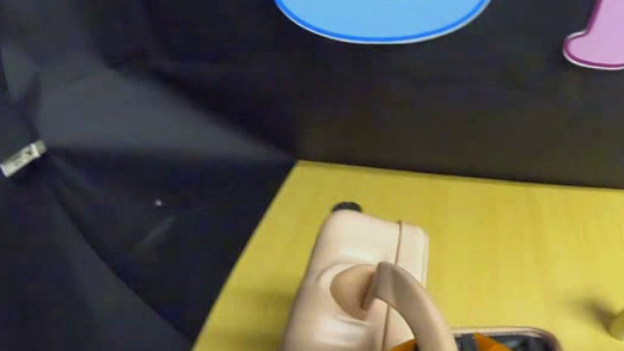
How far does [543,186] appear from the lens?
25.50 inches

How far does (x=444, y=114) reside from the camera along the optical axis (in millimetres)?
570

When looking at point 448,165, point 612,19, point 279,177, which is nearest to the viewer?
point 612,19

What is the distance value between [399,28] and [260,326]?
0.508 metres

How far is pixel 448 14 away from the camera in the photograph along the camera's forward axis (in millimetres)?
433

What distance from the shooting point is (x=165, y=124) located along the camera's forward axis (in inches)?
28.21

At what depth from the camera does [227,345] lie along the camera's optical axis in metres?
0.508

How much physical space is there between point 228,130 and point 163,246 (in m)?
0.314

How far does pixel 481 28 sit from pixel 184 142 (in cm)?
58.5

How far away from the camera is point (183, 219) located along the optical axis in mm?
815

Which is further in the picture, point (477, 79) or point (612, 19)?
point (477, 79)

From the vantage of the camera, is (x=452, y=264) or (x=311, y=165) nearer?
(x=452, y=264)

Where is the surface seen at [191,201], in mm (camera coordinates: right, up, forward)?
(-268, -62, 817)

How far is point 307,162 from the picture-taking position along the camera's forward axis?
819 millimetres

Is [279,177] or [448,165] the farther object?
[279,177]

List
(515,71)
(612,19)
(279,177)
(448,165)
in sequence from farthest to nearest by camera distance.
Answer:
1. (279,177)
2. (448,165)
3. (515,71)
4. (612,19)

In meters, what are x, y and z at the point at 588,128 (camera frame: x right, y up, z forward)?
(0.423, 0.086, 0.487)

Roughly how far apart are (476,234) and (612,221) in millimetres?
269

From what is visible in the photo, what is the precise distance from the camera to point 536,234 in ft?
1.867

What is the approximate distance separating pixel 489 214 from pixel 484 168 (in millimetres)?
93

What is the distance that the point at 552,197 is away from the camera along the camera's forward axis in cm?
62.3

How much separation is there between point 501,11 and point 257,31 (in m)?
0.351

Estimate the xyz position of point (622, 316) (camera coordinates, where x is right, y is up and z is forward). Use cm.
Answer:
(39.6, -23.3, 36.7)
